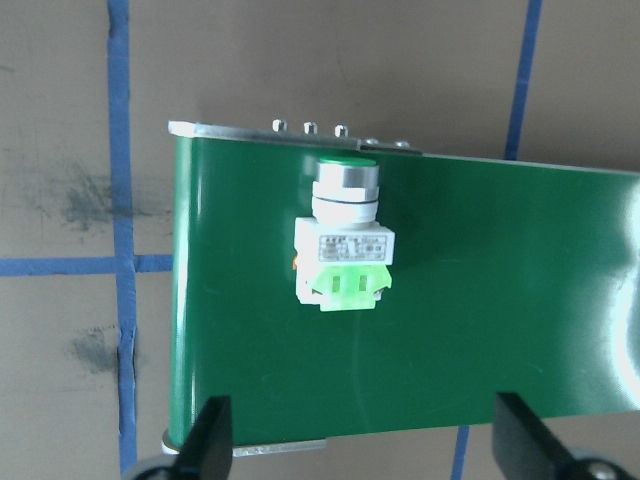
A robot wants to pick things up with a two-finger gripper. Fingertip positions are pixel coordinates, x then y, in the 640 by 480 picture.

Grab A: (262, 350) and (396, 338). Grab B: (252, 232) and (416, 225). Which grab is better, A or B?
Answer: B

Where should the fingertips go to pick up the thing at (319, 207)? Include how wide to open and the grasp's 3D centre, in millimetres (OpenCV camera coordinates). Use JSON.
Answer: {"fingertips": [[274, 232], [397, 225]], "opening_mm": 59, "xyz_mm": [6, -4, 214]}

